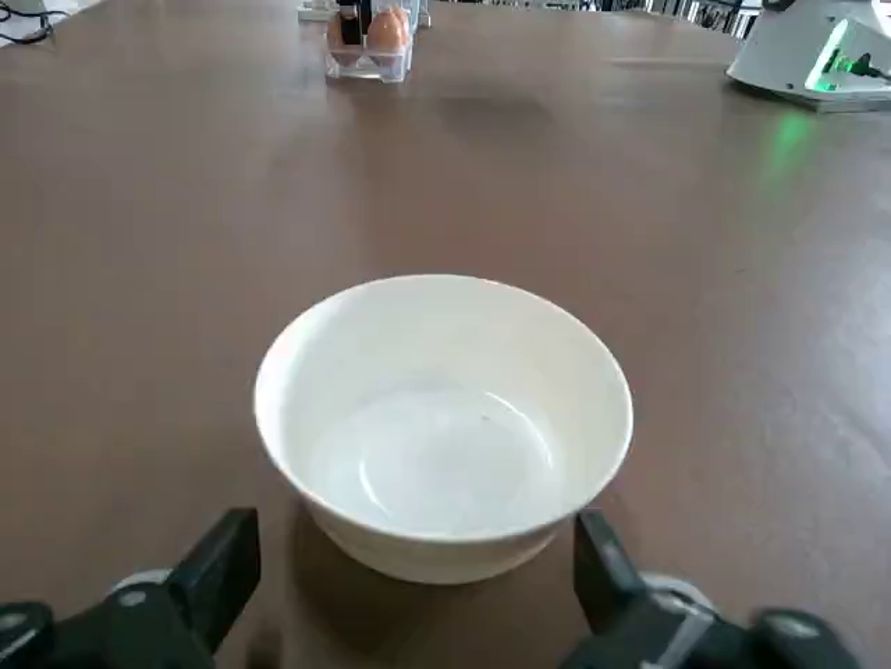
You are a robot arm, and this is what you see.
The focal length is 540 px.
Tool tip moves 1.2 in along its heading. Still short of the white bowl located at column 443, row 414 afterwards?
yes
